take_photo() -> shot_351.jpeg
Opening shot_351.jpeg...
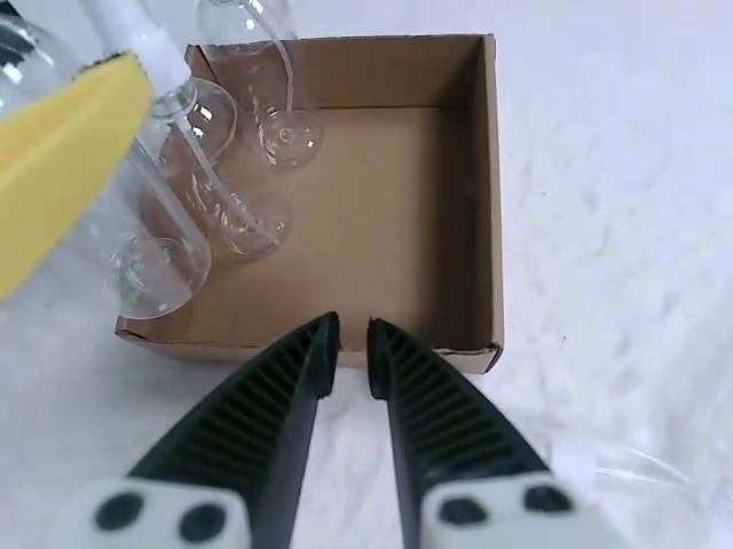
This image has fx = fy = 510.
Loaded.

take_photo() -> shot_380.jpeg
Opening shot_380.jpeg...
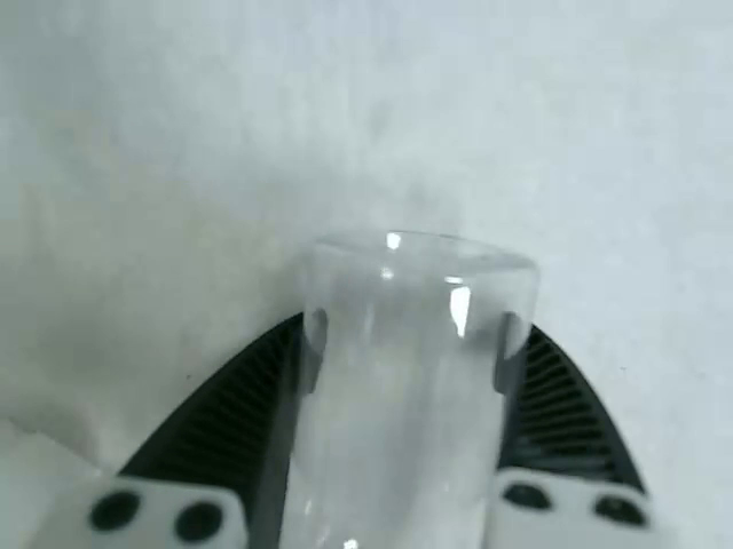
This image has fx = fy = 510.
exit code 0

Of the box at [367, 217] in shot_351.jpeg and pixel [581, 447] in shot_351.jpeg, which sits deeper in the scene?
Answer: The box at [367, 217] in shot_351.jpeg
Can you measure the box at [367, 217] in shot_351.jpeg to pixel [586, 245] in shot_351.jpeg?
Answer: About 11.9 cm
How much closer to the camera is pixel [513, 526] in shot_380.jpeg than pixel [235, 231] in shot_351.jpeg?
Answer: 22.1 cm
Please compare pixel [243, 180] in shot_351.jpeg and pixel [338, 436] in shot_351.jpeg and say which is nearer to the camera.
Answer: Pixel [338, 436] in shot_351.jpeg
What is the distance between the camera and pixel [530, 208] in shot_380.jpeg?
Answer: About 15.6 cm
